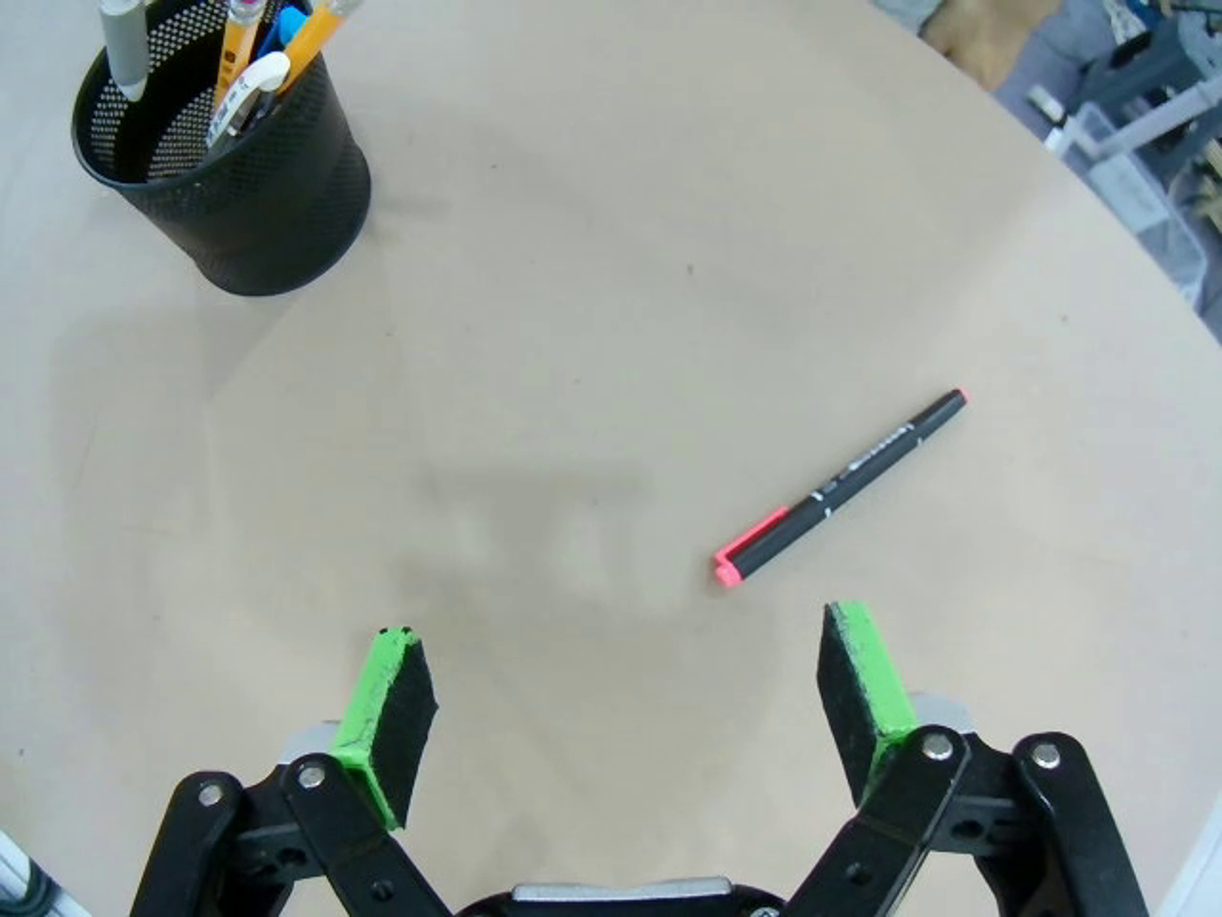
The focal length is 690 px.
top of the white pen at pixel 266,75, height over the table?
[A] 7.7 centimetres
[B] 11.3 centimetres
B
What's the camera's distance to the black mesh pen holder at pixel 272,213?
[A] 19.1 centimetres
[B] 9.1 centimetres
A
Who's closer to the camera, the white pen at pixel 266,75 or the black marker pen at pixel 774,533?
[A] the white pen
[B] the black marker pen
A
